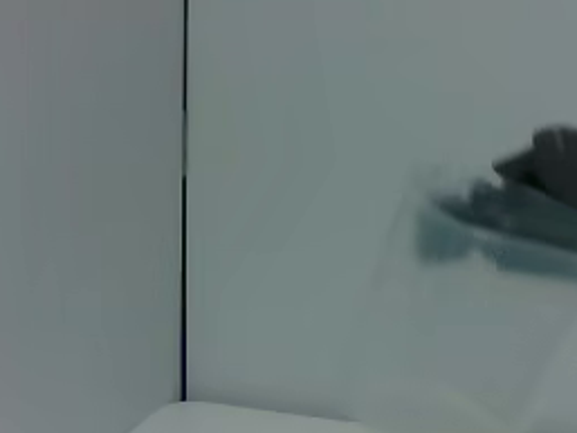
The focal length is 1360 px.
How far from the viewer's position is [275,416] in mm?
927

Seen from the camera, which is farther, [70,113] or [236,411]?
[236,411]

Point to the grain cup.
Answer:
(477, 315)

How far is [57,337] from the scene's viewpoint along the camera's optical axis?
2.540 ft

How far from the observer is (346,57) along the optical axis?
2.864 ft

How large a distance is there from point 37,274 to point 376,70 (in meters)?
0.261

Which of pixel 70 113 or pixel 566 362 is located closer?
pixel 70 113

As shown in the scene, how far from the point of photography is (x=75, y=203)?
0.777 meters

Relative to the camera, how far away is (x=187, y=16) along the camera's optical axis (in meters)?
0.901

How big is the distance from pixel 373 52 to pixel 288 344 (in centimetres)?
20.7

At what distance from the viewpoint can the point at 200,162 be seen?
3.021 feet

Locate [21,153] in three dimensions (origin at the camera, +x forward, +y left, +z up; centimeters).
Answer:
(71.4, 14.0, 3.3)

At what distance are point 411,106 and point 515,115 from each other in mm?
64

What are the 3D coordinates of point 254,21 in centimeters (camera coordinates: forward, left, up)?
(88.7, 2.2, 12.6)

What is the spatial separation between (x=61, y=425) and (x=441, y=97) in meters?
0.308

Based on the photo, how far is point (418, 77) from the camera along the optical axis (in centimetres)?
86.2

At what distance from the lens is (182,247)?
940 mm
